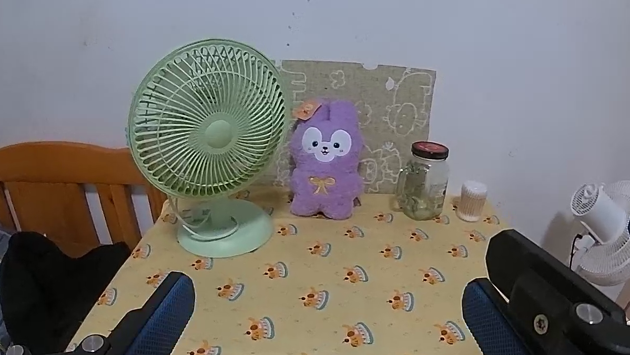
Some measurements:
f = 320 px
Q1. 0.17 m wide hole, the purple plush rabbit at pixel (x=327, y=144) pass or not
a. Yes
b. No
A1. a

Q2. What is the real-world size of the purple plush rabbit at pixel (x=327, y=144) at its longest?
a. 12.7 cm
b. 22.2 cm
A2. b

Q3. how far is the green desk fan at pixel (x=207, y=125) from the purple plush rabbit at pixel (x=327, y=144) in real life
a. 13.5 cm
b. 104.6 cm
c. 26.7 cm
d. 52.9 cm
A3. c

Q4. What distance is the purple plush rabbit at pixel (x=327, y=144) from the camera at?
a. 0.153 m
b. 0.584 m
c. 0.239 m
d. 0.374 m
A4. b

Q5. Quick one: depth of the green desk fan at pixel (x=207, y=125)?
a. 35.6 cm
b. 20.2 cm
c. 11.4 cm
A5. a

